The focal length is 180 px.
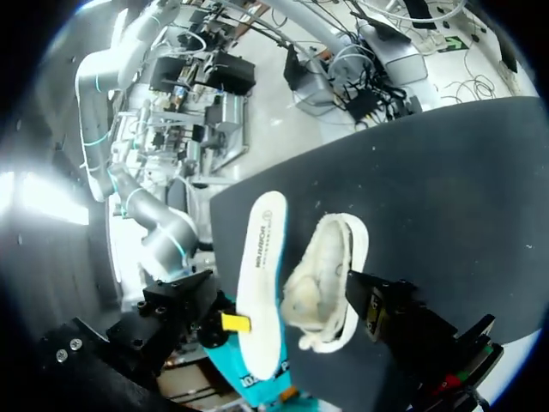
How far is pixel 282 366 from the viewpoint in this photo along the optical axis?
0.387m

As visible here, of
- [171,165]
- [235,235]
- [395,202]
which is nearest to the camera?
[395,202]

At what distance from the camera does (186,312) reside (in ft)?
0.216

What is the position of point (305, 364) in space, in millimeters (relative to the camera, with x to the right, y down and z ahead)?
(69, 407, 349)

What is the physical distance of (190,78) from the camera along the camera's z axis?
146.6cm

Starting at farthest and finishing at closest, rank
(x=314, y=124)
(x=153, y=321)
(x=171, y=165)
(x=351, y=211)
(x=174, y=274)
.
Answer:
(x=171, y=165), (x=314, y=124), (x=174, y=274), (x=351, y=211), (x=153, y=321)

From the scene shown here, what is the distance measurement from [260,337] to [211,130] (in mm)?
2418

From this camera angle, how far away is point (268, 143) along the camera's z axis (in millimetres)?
1598

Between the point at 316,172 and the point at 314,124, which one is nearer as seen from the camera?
the point at 316,172

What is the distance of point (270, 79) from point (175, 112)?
3.713ft

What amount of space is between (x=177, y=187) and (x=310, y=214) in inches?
55.07

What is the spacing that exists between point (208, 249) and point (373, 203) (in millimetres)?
1315

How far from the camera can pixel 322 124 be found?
1.075 m

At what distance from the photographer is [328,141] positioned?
1.040 m

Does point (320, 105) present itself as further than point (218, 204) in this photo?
Yes

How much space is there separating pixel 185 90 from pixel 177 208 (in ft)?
4.887

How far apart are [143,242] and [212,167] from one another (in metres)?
2.340

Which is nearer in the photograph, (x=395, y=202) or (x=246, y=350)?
(x=246, y=350)

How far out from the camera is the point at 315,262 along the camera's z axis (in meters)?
0.252

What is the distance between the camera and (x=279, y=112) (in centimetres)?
148.4

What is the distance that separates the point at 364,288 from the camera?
79 mm

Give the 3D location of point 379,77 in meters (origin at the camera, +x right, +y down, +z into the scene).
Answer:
(0.550, -0.733, 0.682)

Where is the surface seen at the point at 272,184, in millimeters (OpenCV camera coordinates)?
(-17, -63, 423)
